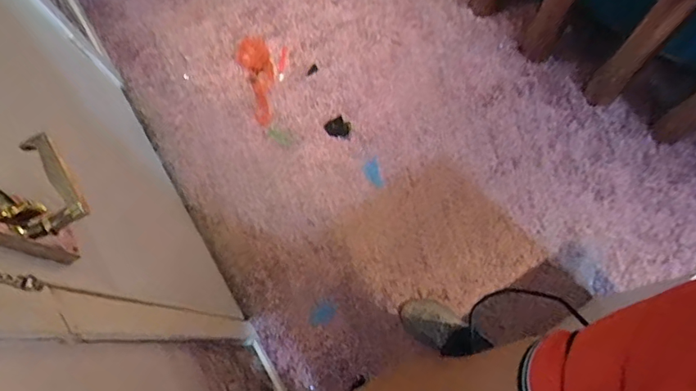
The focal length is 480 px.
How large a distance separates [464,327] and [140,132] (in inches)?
45.38

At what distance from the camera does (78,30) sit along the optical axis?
4.890 ft

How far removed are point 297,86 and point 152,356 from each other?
1.123m

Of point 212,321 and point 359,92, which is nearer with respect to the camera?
point 212,321

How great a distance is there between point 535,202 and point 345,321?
0.680 metres

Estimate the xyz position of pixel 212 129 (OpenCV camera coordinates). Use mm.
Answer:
(-451, -219, 1610)

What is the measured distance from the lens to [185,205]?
1.535 m

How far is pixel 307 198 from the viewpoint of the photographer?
151.9 centimetres

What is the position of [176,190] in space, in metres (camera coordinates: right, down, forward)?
(-0.546, -0.017, 1.542)

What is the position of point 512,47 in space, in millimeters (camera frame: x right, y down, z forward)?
(558, -502, 1637)

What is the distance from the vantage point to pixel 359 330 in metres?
1.379

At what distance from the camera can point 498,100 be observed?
1592 millimetres

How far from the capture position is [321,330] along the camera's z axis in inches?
54.56

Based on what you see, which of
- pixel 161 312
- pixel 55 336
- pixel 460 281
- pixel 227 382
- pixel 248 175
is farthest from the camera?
pixel 248 175

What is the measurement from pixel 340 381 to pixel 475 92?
1.002 metres

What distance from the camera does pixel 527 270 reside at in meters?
1.415

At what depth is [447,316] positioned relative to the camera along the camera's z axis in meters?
1.339

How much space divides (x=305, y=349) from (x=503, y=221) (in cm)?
70.1

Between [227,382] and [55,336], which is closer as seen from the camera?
[55,336]

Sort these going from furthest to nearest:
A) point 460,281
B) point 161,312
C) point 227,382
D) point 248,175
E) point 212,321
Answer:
1. point 248,175
2. point 460,281
3. point 212,321
4. point 227,382
5. point 161,312

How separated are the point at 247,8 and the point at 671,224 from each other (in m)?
1.560

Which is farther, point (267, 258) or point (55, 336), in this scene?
point (267, 258)

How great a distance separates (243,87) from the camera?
1.639m
